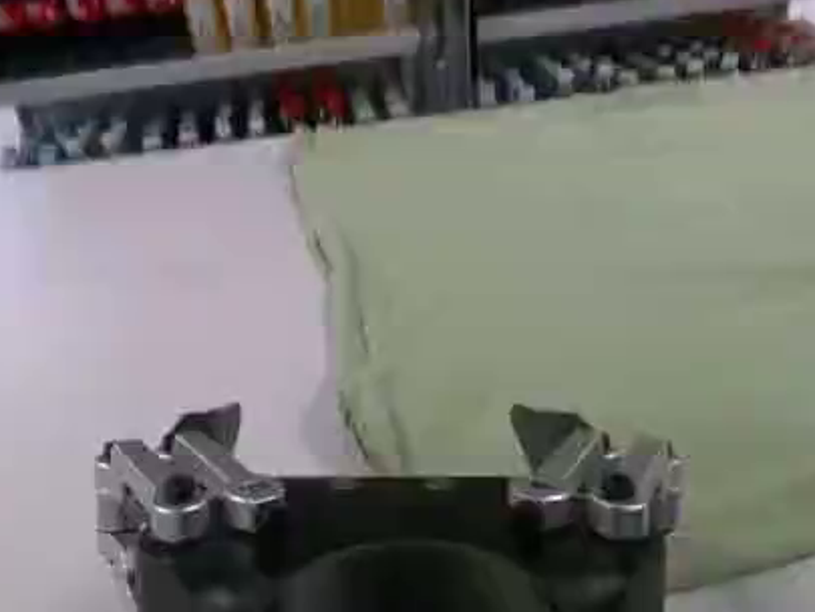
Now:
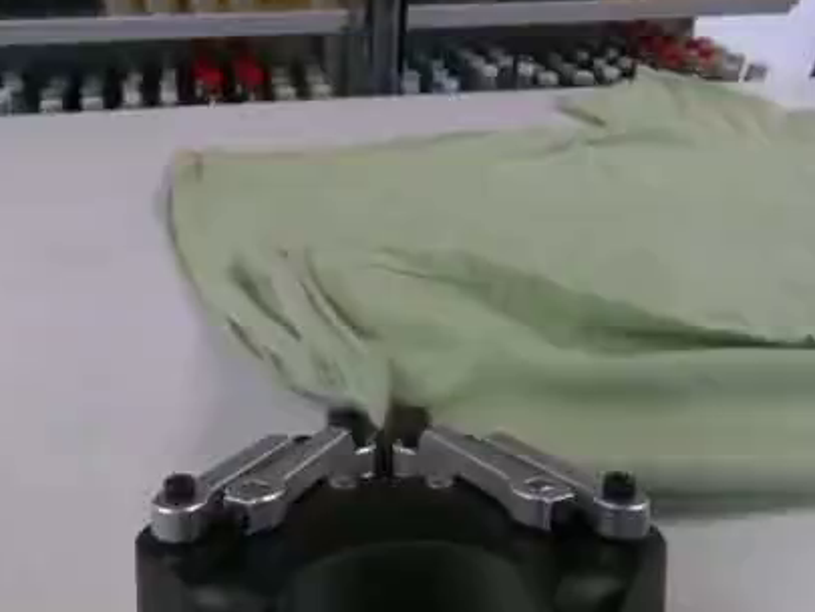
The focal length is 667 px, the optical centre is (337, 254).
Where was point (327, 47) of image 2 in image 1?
[403, 67]
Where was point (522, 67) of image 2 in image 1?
[600, 68]
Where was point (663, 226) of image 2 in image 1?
[709, 213]
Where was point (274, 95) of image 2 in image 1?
[354, 117]
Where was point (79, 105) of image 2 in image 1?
[176, 141]
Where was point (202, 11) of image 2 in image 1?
[282, 45]
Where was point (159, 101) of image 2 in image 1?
[248, 131]
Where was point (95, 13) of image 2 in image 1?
[188, 56]
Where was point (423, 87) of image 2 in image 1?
[500, 96]
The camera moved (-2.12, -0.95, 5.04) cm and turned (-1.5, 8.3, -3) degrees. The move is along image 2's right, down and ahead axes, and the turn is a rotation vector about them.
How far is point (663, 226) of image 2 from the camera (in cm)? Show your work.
Match in image 1: (709, 213)
Lens distortion: small
Corrected for the turn = (709, 213) rotated by (1.5, -8.3, 3) degrees = (593, 215)
Parallax in x = 593 − 663 = -70 px
Pixels from centre = 593 − 337 = 256 px
Depth = (focal length × move right − pixels from centre × move ahead) / parallax = (667 × (-2.12) − 256 × 5.04) / (-70) = (-1414.04 − 1290.24) / (-70) = -2704.28 / (-70) = 38.6 cm
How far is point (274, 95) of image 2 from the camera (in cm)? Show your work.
Match in image 1: (354, 117)
Lens distortion: small
Corrected for the turn = (354, 117) rotated by (1.5, -8.3, 3) degrees = (265, 96)
Parallax in x = 265 − 274 = -9 px, too small to triangulate
Depth ≈ 129.1 cm
